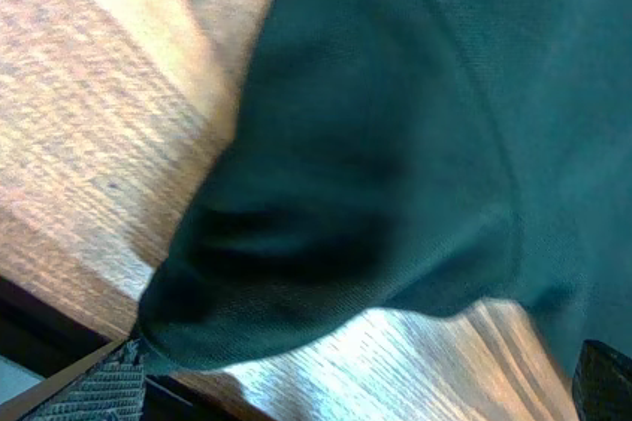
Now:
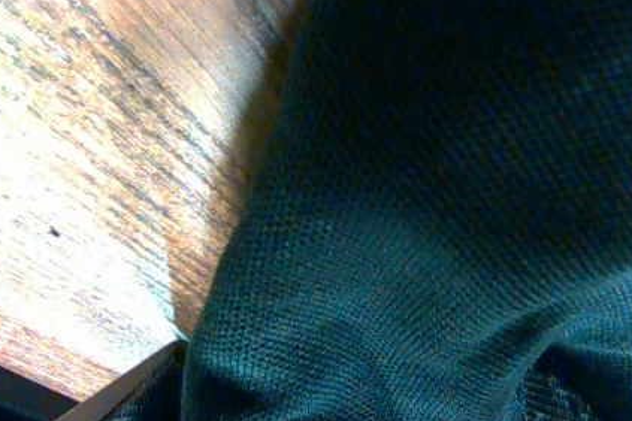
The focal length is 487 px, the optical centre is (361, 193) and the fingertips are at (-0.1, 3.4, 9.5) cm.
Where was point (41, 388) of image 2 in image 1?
[75, 323]
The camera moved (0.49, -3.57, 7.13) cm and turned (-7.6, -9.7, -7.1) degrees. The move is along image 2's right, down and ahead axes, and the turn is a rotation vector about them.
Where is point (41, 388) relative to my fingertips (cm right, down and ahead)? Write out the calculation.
Match in image 1: (75, 323)
Lens distortion: small
Without the rotation = (75, 323) rotated by (7.6, 9.7, 7.1) degrees = (173, 221)
Parallax in y = 221 - 388 = -167 px
Pixels from centre = 221 - 193 = 28 px
Depth = (focal length * move down - pixels from centre * move ahead) / parallax = (487 * (-3.57) - 28 * 7.13) / (-167) = (-1738.59 - 199.64) / (-167) = -1938.23 / (-167) = 11.6 cm
Right of the camera = (x - centre x) * depth / focal length = (41 - 361) * 11.6 / 487 = -7.6 cm
Down from the camera = (y - centre y) * depth / focal length = (388 - 193) * 11.6 / 487 = 4.6 cm
From the fingertips = (right, down, depth) - fingertips = (-7.6, 4.6, 11.6) - (-0.1, 3.4, 9.5) = (-7.5, 1.2, 2.1) cm
Would closing now pinch that exact spot? no
